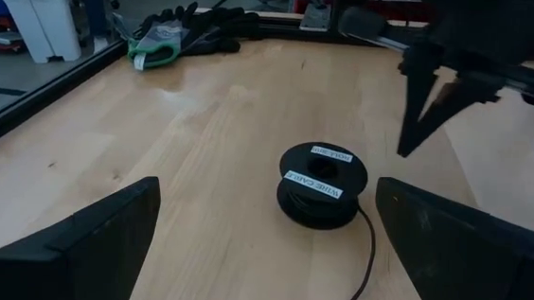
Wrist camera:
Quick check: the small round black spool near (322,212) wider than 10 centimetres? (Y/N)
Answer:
N
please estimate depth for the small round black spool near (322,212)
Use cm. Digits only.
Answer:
23.0
